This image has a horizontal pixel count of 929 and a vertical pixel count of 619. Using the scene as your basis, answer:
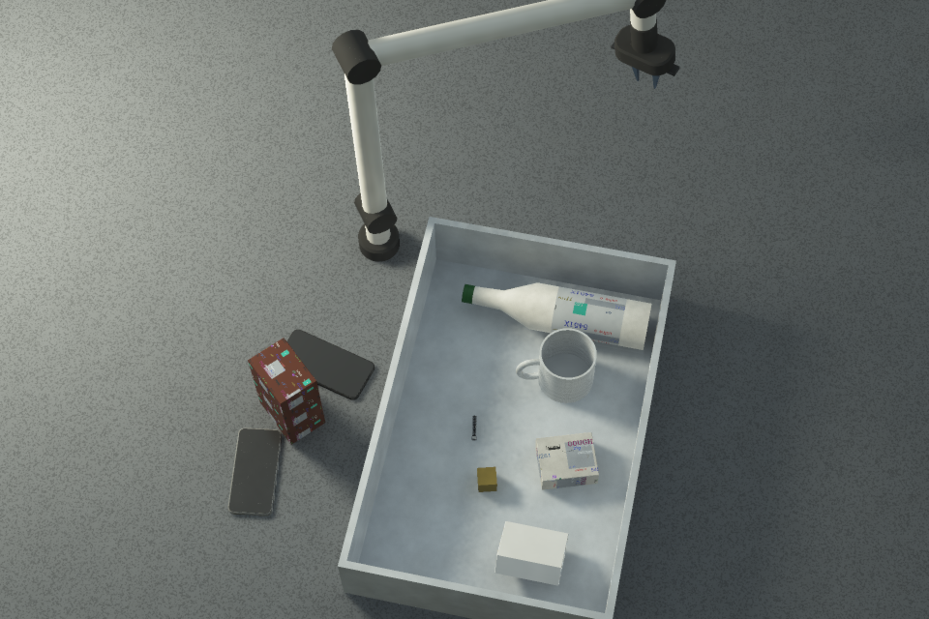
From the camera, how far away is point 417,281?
2575 millimetres

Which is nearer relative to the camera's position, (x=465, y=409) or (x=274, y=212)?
(x=465, y=409)

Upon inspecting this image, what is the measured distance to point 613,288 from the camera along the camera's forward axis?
268.8 centimetres

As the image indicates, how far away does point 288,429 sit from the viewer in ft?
8.295

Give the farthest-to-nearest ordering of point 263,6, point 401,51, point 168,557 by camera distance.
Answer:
point 263,6, point 168,557, point 401,51

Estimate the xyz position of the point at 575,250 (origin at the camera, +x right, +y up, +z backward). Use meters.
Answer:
(0.176, 0.095, -2.604)

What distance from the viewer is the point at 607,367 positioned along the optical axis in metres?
2.632

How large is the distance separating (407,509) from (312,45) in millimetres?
905

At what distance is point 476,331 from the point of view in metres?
2.665

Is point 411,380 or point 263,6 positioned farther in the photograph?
point 263,6

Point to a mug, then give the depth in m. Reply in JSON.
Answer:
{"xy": [563, 366], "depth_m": 2.629}

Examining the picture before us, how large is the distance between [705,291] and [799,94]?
438 millimetres

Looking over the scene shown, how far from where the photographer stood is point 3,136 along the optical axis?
285.6 cm

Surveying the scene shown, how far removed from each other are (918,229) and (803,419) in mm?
414

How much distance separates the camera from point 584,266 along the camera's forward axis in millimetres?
2644

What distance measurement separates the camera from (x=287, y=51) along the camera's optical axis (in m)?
2.935

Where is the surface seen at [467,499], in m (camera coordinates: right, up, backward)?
(0.005, -0.293, -2.529)

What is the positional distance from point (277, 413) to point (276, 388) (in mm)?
78
